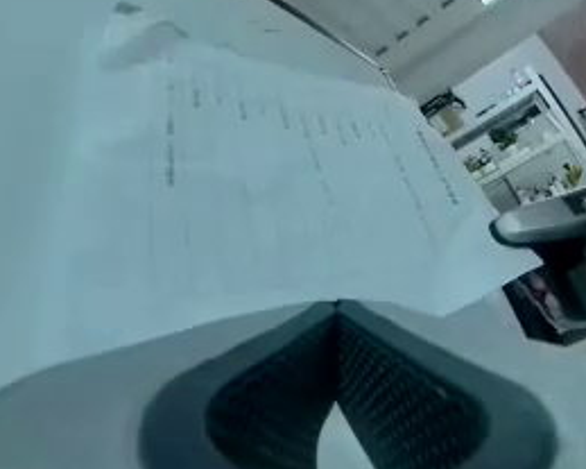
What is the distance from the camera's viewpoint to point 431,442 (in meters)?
0.075

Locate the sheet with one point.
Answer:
[272, 177]

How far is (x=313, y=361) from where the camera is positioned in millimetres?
101

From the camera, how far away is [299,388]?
0.097 metres

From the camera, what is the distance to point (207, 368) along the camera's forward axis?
0.078m

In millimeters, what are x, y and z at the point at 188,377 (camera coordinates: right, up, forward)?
(-22, -31, 73)

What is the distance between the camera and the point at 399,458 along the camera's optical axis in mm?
88

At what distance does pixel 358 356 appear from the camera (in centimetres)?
9.8

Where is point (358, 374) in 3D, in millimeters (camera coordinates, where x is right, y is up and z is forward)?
(18, -42, 100)

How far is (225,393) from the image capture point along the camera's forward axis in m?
0.071

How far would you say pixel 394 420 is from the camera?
8.7 cm
